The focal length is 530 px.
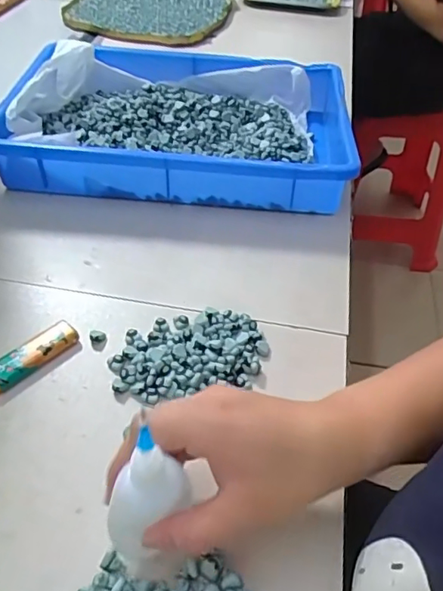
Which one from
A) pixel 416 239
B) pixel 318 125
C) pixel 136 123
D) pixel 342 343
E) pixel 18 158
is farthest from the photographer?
pixel 416 239

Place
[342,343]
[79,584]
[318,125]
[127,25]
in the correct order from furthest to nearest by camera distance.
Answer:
1. [127,25]
2. [318,125]
3. [342,343]
4. [79,584]

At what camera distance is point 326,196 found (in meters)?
0.517

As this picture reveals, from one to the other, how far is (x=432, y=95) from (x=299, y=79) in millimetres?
844

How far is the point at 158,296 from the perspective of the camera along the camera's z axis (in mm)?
452

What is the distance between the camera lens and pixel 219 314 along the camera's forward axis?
435 millimetres

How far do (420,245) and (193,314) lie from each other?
134.4cm

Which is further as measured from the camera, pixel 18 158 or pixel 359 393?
pixel 18 158

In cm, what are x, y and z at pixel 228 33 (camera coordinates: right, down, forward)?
(1.3, -46.7, 93.3)

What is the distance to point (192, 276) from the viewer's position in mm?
468

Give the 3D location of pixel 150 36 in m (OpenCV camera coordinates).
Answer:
(-0.110, -0.404, 0.820)

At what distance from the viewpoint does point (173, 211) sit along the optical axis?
53.7 cm

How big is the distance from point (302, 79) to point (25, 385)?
47.6cm

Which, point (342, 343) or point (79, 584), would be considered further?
point (342, 343)

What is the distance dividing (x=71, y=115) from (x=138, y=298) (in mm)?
287

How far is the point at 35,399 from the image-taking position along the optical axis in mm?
381

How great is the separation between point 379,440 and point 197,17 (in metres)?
0.830

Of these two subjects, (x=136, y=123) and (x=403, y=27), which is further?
(x=403, y=27)

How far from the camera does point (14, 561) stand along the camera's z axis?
31.0 cm

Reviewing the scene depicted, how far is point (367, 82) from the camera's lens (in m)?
1.289

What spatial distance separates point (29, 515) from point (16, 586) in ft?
0.125

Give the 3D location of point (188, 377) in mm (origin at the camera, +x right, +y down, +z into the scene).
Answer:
(-23, 58, 384)

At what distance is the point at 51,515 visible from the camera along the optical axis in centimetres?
32.9
